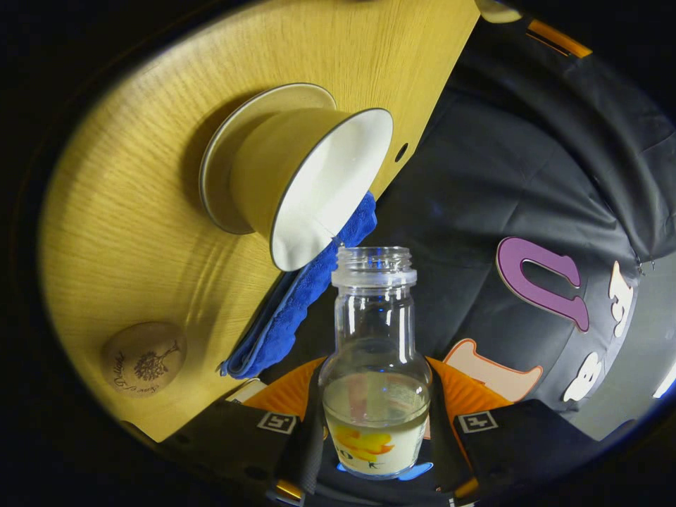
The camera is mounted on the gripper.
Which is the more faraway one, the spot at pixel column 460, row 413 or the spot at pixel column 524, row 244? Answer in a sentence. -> Comparing how far the spot at pixel column 460, row 413 and the spot at pixel column 524, row 244 are from the camera, the farther is the spot at pixel column 524, row 244.
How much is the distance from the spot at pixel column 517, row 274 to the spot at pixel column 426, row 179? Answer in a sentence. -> As the crow flies, the spot at pixel column 517, row 274 to the spot at pixel column 426, row 179 is 37.5 cm.
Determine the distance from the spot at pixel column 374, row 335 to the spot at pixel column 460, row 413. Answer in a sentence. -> The Euclidean distance from the spot at pixel column 374, row 335 to the spot at pixel column 460, row 413 measures 5.9 cm.
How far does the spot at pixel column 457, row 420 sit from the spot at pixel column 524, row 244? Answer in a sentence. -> The actual distance between the spot at pixel column 524, row 244 and the spot at pixel column 457, row 420 is close to 65.1 cm.
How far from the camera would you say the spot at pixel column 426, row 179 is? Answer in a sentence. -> From the viewpoint of this photo, the spot at pixel column 426, row 179 is 51.8 cm away.
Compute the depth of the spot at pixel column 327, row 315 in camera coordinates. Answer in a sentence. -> The distance from the camera to the spot at pixel column 327, row 315 comes out to 52.3 cm.
